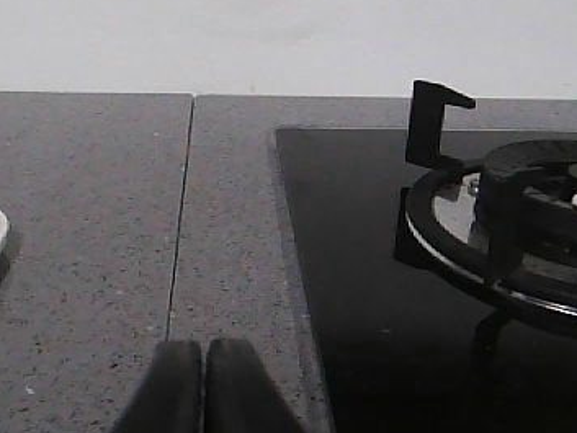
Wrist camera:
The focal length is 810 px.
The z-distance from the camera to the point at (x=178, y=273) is 39 cm.
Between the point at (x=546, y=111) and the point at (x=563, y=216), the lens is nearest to the point at (x=563, y=216).
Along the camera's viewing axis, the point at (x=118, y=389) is 30 cm out.
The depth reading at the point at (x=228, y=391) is 10 cm.
